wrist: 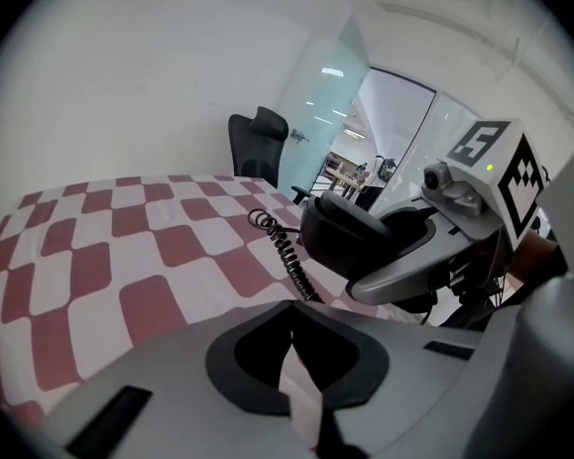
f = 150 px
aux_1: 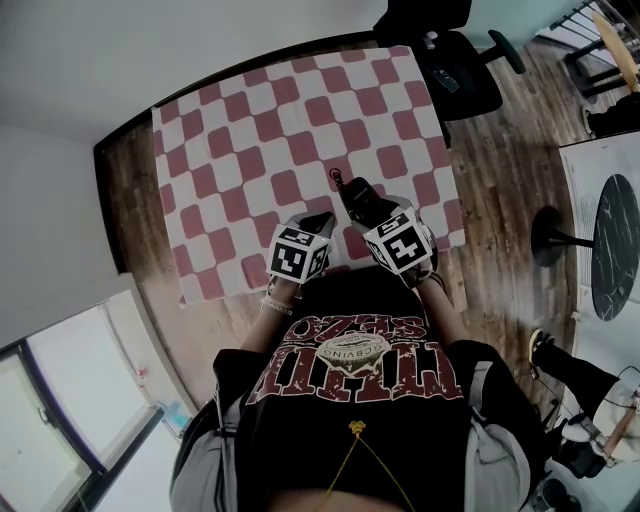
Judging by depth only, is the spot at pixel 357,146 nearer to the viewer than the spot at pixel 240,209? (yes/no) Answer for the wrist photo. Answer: no
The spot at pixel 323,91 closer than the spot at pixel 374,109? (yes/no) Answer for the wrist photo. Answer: yes
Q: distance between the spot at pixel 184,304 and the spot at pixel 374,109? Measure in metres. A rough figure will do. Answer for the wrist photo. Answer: Looks like 3.7m.
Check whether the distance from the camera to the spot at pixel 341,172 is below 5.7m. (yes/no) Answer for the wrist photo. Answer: yes
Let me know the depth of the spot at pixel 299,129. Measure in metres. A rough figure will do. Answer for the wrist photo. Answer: I'd estimate 1.2m.
